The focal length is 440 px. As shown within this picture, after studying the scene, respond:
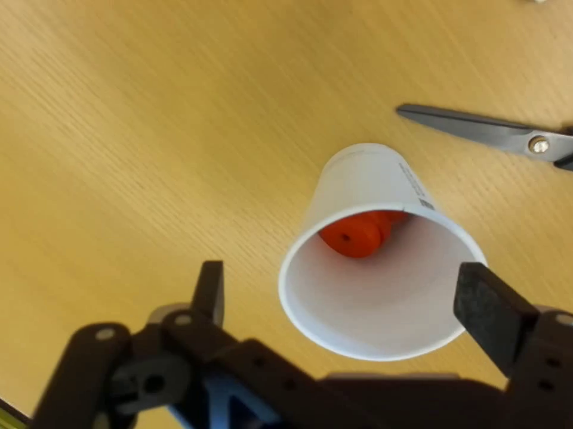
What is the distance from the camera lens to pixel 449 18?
23.9cm

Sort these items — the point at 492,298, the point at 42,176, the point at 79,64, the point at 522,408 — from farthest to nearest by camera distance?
the point at 42,176 > the point at 79,64 > the point at 492,298 > the point at 522,408

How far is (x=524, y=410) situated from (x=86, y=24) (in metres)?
0.282

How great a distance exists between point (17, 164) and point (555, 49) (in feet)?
1.147

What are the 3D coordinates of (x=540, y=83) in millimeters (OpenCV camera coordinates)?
(140, -72, 252)

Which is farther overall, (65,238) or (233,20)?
(65,238)

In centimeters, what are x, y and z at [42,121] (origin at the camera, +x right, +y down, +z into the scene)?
(-16.7, -6.4, 29.0)

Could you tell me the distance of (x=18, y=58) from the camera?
0.887 ft

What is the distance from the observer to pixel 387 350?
0.219 metres

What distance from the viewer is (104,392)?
88 mm

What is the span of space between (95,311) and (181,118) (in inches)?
7.87

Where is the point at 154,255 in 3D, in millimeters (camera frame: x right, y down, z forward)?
(-103, 33, 337)

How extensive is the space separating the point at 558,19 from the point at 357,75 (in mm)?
103

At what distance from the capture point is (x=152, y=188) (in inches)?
12.12

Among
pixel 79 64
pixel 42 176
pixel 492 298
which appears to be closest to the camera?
pixel 492 298

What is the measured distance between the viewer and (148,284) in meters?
0.352

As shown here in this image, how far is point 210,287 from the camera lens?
0.133 meters

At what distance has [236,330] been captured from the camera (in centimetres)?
36.7

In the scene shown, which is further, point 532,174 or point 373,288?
point 532,174

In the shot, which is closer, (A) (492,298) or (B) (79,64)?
(A) (492,298)

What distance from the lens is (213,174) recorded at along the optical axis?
29.8 centimetres

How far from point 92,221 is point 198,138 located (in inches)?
4.49

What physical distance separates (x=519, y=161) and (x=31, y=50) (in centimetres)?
30.9
